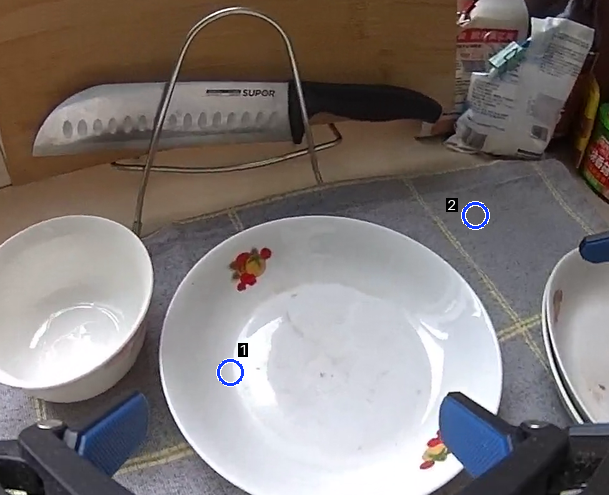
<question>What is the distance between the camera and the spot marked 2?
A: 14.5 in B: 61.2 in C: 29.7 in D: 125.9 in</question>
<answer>A</answer>
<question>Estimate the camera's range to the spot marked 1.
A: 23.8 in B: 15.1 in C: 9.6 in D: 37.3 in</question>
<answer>C</answer>
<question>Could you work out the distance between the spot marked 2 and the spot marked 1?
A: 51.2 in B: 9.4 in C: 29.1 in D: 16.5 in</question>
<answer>B</answer>
